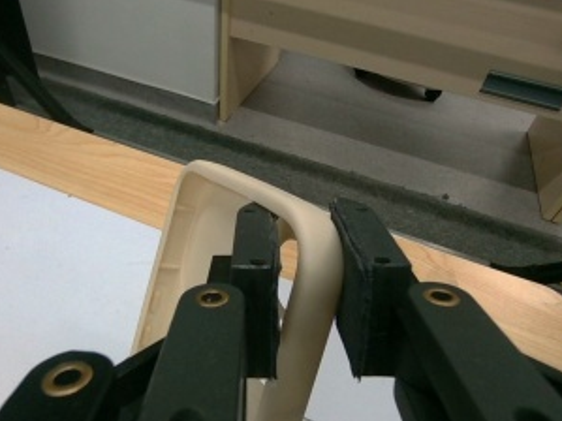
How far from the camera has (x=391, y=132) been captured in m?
1.643

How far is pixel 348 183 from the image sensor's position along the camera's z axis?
1.396 meters

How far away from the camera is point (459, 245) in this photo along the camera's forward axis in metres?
1.249

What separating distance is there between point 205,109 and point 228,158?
0.793ft

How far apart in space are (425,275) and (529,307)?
0.079 meters

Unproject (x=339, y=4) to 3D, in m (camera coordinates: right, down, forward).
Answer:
(0.162, -0.575, 1.139)

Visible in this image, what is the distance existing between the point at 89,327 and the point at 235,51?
1324 millimetres

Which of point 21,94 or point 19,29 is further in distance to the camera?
point 21,94

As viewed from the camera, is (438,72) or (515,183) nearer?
(438,72)

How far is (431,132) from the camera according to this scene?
65.94 inches

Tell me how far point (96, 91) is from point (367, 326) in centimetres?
179.6

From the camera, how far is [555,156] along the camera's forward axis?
1414 mm

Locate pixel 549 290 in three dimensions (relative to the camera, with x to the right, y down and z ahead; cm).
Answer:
(21.3, 6.3, 33.0)

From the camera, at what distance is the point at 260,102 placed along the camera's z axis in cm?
169.7

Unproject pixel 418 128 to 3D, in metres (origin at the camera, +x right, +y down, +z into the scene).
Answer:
(0.560, -0.335, 1.686)

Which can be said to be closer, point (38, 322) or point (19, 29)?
point (38, 322)

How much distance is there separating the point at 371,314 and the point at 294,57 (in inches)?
83.02

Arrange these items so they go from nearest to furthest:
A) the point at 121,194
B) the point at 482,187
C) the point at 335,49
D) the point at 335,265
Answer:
the point at 335,265
the point at 121,194
the point at 335,49
the point at 482,187

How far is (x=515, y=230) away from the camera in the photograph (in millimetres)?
1323

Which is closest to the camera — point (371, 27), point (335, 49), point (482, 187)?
point (371, 27)

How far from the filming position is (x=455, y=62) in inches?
44.69

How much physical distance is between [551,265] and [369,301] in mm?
1241

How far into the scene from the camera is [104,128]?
1461mm
